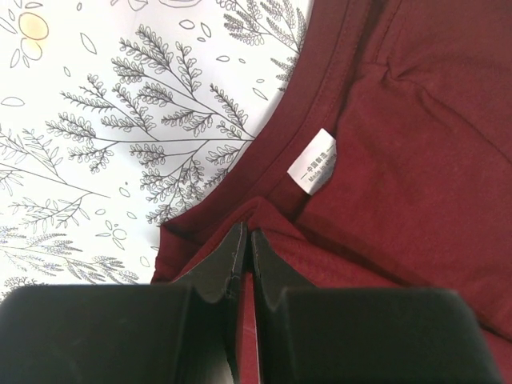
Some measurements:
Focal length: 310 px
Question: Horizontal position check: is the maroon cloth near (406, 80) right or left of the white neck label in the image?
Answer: Right.

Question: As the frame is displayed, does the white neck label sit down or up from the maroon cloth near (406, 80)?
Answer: Down.

